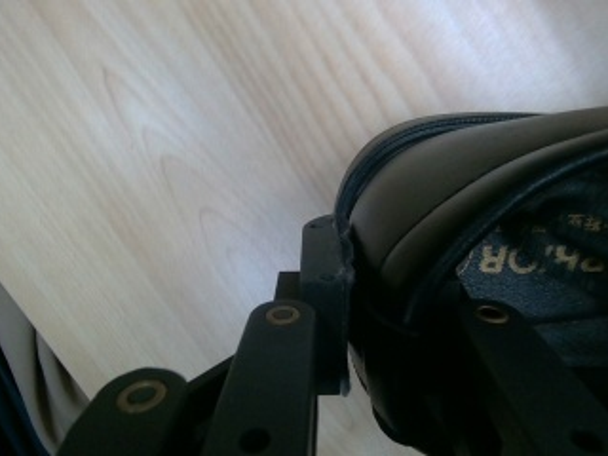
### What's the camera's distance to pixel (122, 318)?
That's 8.6 inches.

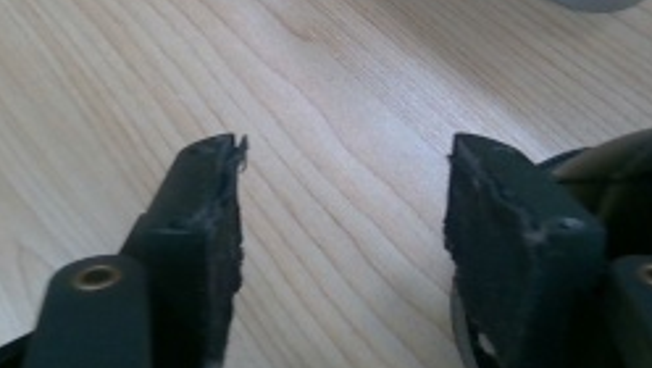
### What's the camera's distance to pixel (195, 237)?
That's 2.8 inches.

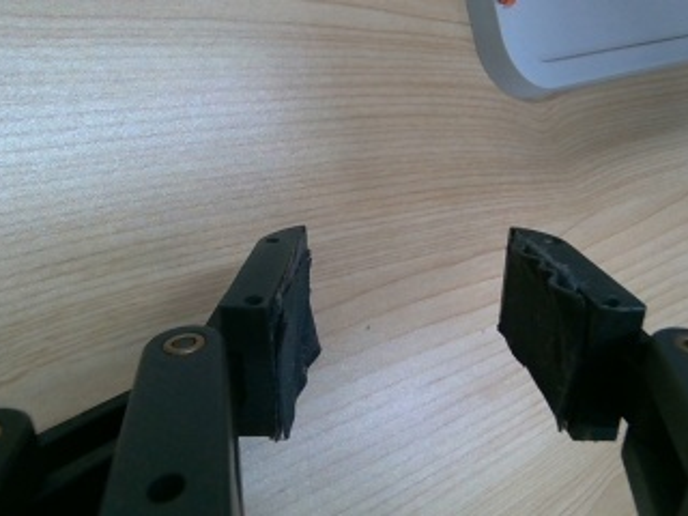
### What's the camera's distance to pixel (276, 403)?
That's 3.2 inches.

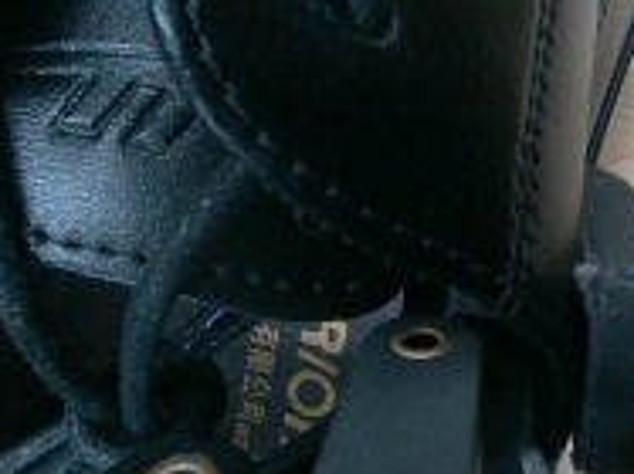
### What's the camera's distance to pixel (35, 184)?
That's 2.9 inches.

